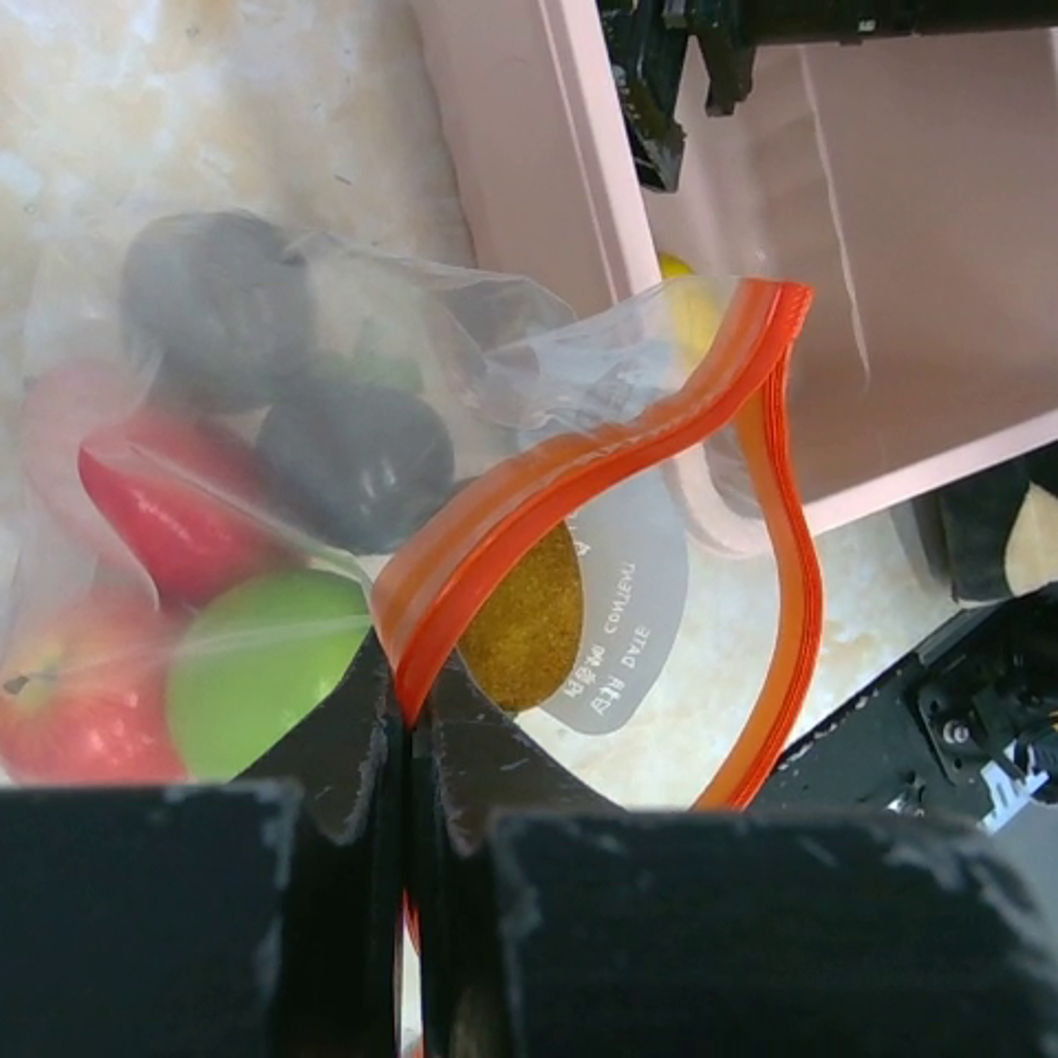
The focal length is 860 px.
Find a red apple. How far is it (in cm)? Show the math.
Position in the image: (173, 483)
Edges: (119, 533), (257, 464)
Size in the image = sqrt((257 - 119)**2 + (533 - 464)**2) = 154 px
True size ~ 5.9 cm
Distance from the camera = focal length * true size / size in the image = 860 * 5.9 / 154 = 32.9 cm
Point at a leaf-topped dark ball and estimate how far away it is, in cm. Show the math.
Position in the image: (217, 303)
Edges: (217, 214), (217, 411)
Size in the image = 411 - 214 = 197 px
True size ~ 8.2 cm
Distance from the camera = focal length * true size / size in the image = 860 * 8.2 / 197 = 35.8 cm
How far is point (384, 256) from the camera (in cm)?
37.8
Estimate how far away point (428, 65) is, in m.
0.386
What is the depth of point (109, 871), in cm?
3.2
